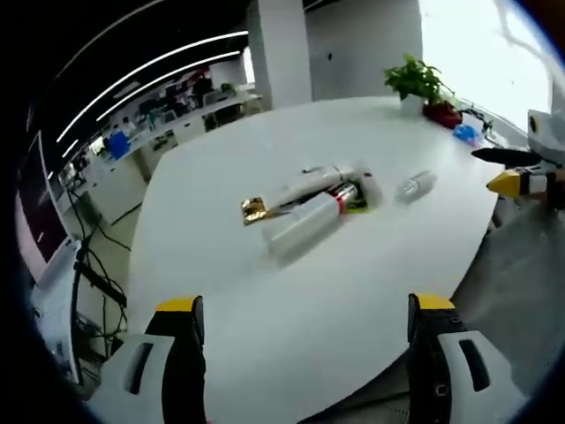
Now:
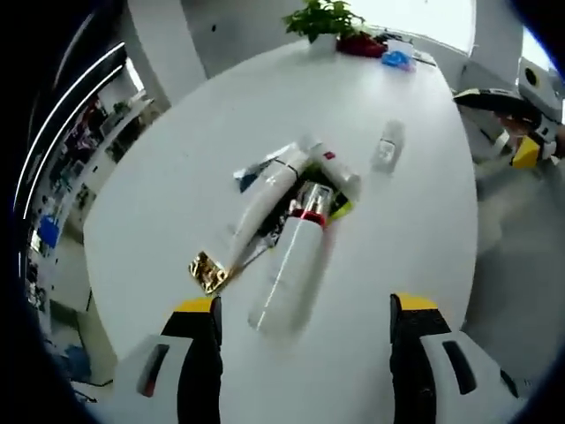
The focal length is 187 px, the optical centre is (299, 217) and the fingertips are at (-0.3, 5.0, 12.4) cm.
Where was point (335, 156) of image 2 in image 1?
[371, 176]
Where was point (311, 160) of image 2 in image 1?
[354, 173]
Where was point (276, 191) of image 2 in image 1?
[323, 182]
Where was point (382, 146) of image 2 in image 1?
[410, 183]
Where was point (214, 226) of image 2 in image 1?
[273, 188]
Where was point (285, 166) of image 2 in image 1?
[336, 171]
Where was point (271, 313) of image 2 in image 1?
[280, 238]
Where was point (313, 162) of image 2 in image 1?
[356, 176]
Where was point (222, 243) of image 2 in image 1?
[274, 194]
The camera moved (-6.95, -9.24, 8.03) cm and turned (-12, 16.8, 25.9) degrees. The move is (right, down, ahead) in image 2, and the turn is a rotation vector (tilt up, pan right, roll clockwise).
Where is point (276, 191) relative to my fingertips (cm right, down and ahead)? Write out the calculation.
Match in image 1: (323, 182)
Lens distortion: small
Corrected for the turn = (323, 182) rotated by (12, -16.8, -25.9) degrees = (240, 144)
Shift in y = 144 − 191 = -47 px
Pixels from centre = 144 − 217 = -73 px
Depth = (focal length × move down − pixels from centre × move ahead) / shift = (187 × (-9.24) − (-73) × 8.03) / (-47) = (-1727.88 − (-586.19)) / (-47) = -1141.69 / (-47) = 24.3 cm
Right of the camera = (x − centre x) × depth / focal length = (276 − 299) × 24.3 / 187 = -3.0 cm
Down from the camera = (y − centre y) × depth / focal length = (191 − 217) × 24.3 / 187 = -3.4 cm
Offset = (right, down, depth) − fingertips = (-3.0, -3.4, 24.3) − (-0.3, 5.0, 12.4) = (-2.7, -8.4, 11.9) cm
Would the fingertips close on that exact spot? no
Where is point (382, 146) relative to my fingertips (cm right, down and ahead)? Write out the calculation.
Match in image 1: (410, 183)
Lens distortion: large, but it mostly cancels out here
Corrected for the turn = (410, 183) rotated by (12, -16.8, -25.9) degrees = (320, 114)
Shift in x = 320 − 382 = -62 px
Pixels from centre = 320 − 299 = 21 px
Depth = (focal length × move right − pixels from centre × move ahead) / shift = (187 × (-6.95) − 21 × 8.03) / (-62) = (-1299.65 − 168.63) / (-62) = -1468.28 / (-62) = 23.7 cm
Right of the camera ≈ 11.9 cm
Down from the camera ≈ -10.3 cm
Offset = (right, down, depth) − fingertips = (11.9, -10.3, 23.7) − (-0.3, 5.0, 12.4) = (12.2, -15.3, 11.3) cm
Would the fingertips close on that exact spot? no
